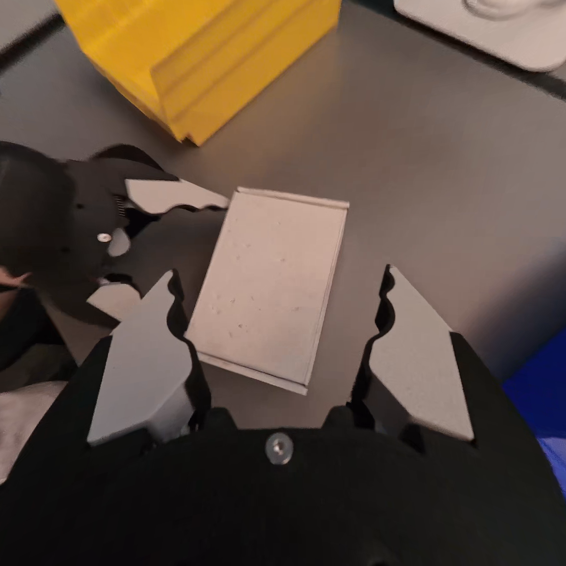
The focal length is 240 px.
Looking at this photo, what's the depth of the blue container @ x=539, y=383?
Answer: Estimated at 16.2 centimeters.
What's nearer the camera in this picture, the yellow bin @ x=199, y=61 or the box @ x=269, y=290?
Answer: The box is nearer the lens.
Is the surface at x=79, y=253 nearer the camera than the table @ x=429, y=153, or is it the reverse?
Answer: The surface at x=79, y=253 is closer.
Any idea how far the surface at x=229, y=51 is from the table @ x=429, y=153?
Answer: 24.0 centimeters or so.
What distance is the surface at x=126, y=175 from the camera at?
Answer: 17.4 centimeters from the camera.
